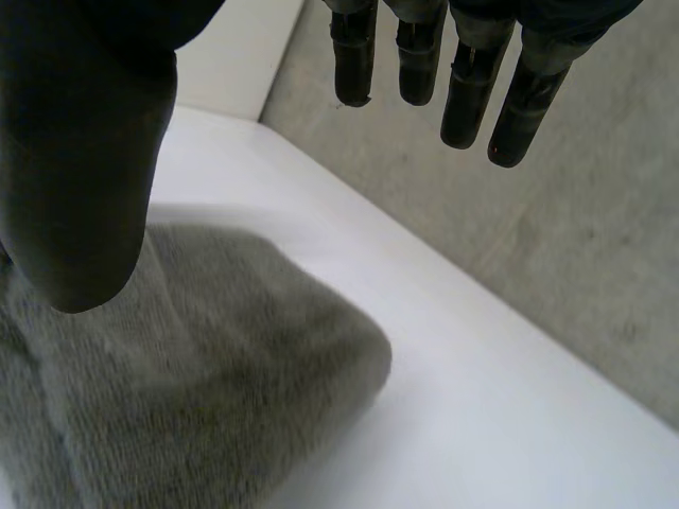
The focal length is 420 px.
Q: What's the spatial distance between the surface at column 368, row 259 and the surface at column 592, row 374? Use cm. Number only.
A: 34.2
Q: For the surface at column 455, row 360 and the surface at column 490, row 258, which is farther from the camera?
A: surface at column 490, row 258
Q: camera to the surface at column 590, row 158 distance pls
Use cm. Number only.
A: 56.0
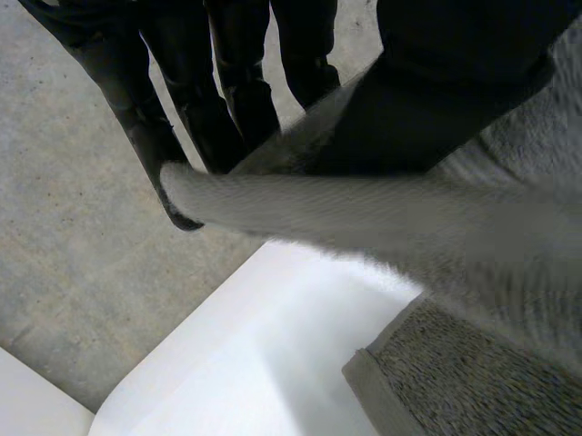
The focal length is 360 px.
Q: What's the spatial distance between the surface at column 15, row 258 and the surface at column 173, row 312? Use cm. Number only.
A: 20.7
Q: camera to the surface at column 36, row 197 distance pls
Use cm. Number only.
A: 44.4
